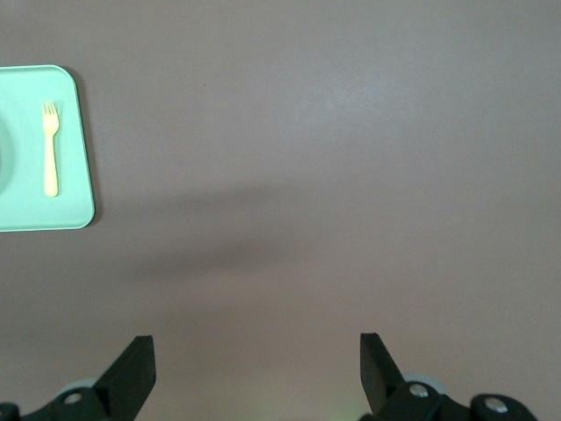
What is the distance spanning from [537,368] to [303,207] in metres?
0.529

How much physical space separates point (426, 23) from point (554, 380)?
0.674m

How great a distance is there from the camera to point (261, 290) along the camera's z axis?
0.624 m

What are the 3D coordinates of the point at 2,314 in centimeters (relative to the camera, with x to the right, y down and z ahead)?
(-52.1, 19.5, 65.0)

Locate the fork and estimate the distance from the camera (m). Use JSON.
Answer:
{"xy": [51, 149], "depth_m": 0.579}

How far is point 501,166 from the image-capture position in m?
0.568

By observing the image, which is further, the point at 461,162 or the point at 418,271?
the point at 418,271

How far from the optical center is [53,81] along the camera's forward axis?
558 mm

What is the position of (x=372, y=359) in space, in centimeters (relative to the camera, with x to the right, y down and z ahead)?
(3.3, 5.4, 12.7)

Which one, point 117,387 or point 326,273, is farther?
point 326,273

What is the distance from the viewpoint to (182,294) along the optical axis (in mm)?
630

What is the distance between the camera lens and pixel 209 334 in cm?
64.4

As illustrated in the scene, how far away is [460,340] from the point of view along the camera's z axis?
2.073ft

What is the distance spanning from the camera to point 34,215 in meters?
0.604

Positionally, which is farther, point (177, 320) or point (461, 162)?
point (177, 320)

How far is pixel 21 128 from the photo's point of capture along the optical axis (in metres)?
0.575

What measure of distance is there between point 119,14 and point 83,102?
0.150 m

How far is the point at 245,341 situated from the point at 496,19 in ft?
2.199
